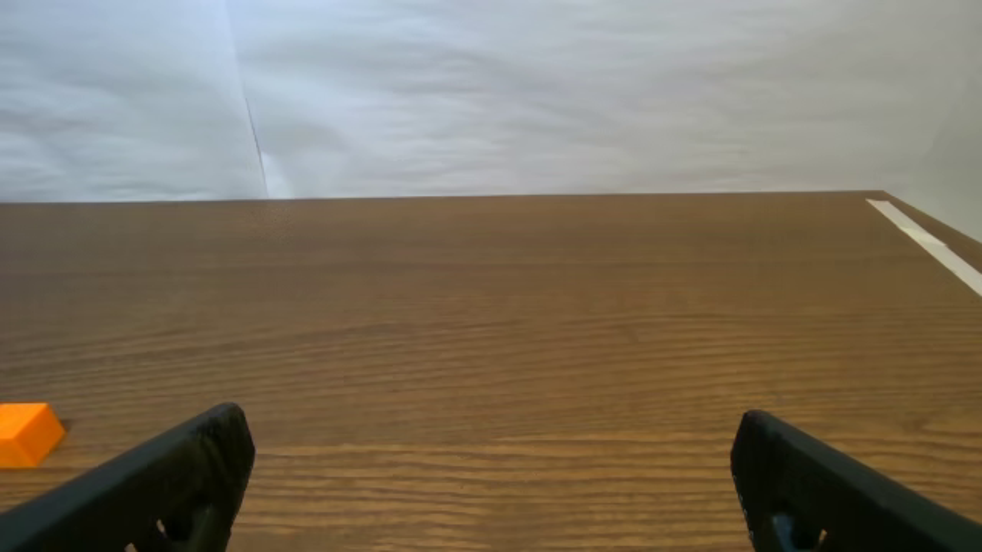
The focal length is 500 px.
The orange cube seen at (32, 431) sits 29.3cm from the camera.
With respect to the gripper tips, the lateral displacement of the orange cube seen at (32, 431) is 27.1cm left.
